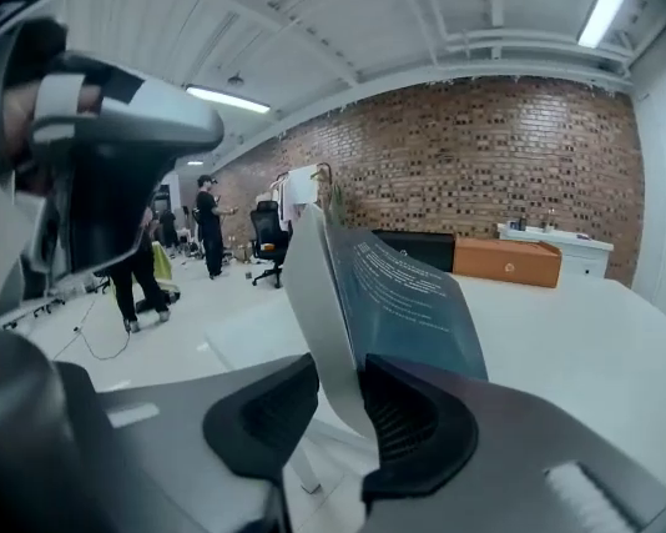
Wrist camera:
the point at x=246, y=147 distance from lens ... 3.65 metres
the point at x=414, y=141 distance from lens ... 1.78 metres
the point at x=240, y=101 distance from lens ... 1.81 metres
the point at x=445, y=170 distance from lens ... 1.68 metres
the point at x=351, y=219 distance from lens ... 2.54 metres
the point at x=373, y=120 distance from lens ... 1.98 metres
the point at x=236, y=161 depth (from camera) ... 4.04 metres
